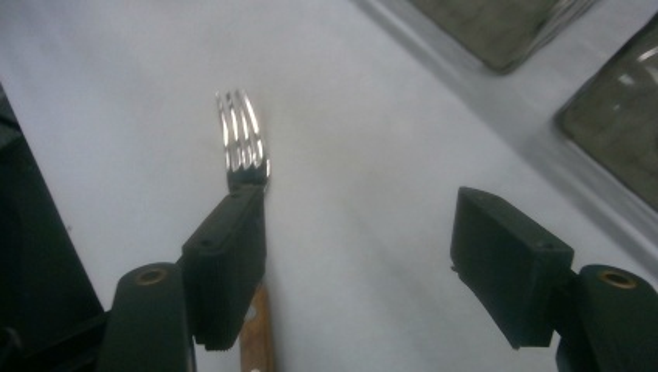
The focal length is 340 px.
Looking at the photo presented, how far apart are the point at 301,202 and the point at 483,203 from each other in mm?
106

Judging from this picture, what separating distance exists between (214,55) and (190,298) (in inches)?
7.28

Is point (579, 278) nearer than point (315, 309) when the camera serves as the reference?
Yes

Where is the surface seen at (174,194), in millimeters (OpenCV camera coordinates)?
(-86, 5, 188)

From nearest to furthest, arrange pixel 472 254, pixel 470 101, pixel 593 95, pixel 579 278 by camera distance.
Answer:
pixel 579 278 → pixel 472 254 → pixel 593 95 → pixel 470 101

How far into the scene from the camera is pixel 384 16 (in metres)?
0.206

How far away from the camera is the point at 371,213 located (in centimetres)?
17.2

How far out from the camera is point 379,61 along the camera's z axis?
0.197m

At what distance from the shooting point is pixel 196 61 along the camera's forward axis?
214 mm

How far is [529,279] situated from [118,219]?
19.9 cm

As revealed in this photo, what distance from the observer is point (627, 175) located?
0.153 m

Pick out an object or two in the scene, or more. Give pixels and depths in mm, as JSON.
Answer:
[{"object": "fork", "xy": [241, 143], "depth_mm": 193}]

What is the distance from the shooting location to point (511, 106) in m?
0.179

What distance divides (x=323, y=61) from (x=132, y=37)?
0.134 metres

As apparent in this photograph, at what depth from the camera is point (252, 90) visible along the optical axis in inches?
7.96

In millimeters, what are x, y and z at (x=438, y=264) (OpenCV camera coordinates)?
(53, 38, 161)

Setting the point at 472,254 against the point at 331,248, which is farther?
the point at 331,248

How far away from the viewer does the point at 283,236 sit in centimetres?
17.5
